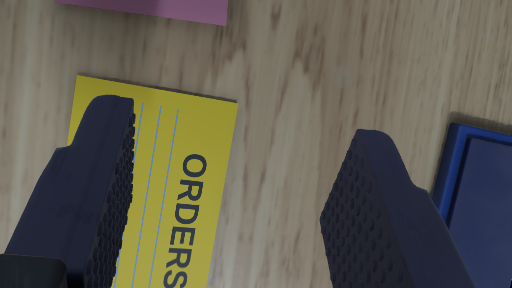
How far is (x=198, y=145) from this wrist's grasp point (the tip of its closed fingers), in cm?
9.7

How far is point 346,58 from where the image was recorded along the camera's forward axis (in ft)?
0.805

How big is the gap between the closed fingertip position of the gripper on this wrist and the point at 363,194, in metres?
0.037

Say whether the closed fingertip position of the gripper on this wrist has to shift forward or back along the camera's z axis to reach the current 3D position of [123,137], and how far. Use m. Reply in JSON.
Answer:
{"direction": "back", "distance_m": 0.028}

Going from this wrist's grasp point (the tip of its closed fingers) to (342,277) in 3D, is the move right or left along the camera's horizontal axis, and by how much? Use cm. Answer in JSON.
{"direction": "right", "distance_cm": 2.8}

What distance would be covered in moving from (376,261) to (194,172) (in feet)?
0.449

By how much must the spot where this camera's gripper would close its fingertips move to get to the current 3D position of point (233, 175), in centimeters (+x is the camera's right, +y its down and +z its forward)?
(-0.6, 1.0, 10.4)

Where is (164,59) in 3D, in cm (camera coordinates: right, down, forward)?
(-4.3, -4.0, 21.6)

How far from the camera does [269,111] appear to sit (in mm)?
236

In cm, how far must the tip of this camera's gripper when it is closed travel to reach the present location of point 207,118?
9.7

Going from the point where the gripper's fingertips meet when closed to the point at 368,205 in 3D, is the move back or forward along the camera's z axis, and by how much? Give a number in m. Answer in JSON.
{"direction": "back", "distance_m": 0.022}

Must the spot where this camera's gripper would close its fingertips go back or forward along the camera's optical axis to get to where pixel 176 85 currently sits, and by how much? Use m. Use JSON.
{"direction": "forward", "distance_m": 0.088}

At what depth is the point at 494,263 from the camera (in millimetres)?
283

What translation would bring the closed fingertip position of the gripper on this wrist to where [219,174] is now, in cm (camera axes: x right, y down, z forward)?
(-1.3, 0.9, 9.9)

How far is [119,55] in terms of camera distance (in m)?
0.209

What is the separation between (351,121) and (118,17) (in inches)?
5.19

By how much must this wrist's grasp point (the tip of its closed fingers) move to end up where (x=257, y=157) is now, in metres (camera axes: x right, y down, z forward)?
(0.006, 0.001, 0.107)

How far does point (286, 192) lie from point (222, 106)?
59 millimetres

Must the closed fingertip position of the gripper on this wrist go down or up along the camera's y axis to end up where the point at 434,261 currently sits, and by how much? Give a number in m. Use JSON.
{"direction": "down", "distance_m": 0.017}

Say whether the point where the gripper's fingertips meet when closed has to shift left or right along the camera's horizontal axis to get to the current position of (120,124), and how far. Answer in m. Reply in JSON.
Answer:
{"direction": "left", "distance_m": 0.026}
